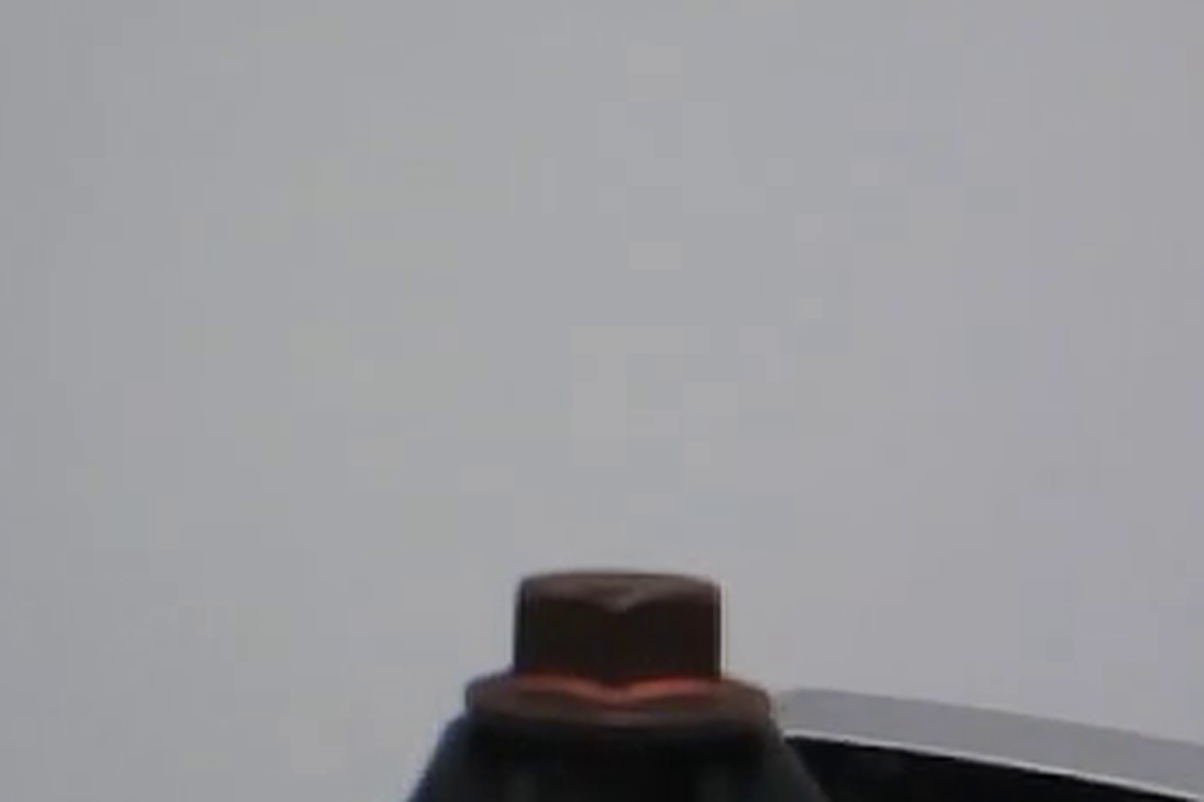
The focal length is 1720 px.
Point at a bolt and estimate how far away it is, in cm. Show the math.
Location: (617, 628)
Endpoints: (516, 628), (719, 628)
Apparent span = 719 − 516 = 203 px
Actual span ≈ 1.3 cm
Depth = focal length × actual span / apparent span = 1720 × 1.3 / 203 = 11.0 cm
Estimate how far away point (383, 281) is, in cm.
58.0
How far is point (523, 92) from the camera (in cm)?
56.7
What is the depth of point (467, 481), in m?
0.573
